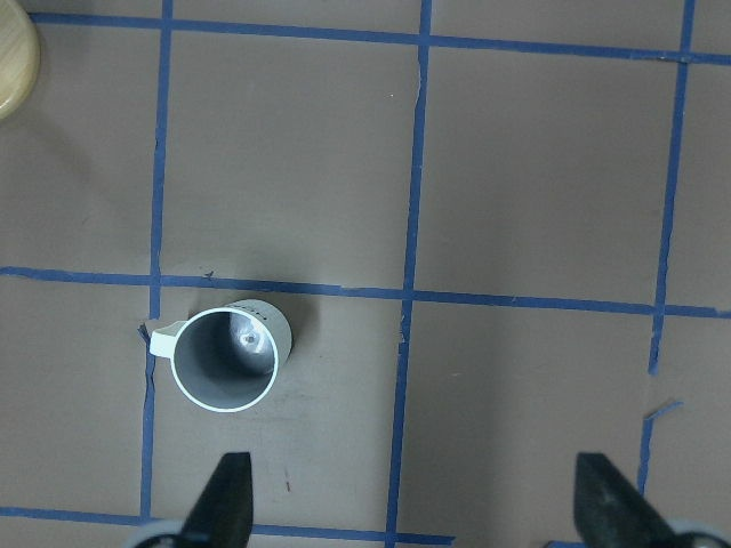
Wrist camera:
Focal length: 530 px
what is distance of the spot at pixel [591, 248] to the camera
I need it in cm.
Around 50.2cm.
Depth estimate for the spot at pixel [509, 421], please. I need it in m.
Around 0.511m.
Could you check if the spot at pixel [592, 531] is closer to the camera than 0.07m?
No.
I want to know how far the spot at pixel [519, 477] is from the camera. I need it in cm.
Around 51.5cm.
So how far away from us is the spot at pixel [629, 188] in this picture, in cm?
Around 49.8cm.
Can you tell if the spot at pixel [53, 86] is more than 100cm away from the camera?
No.
